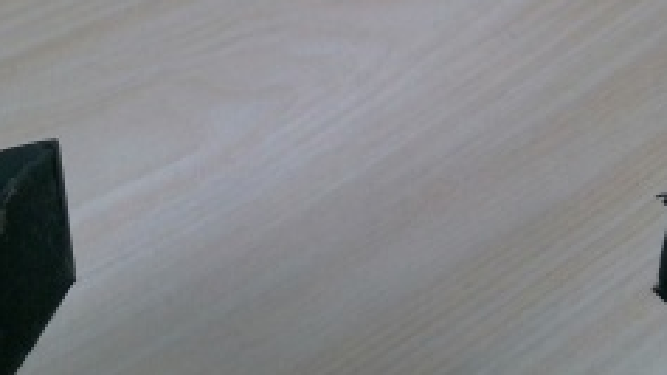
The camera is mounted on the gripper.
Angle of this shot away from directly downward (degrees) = 26
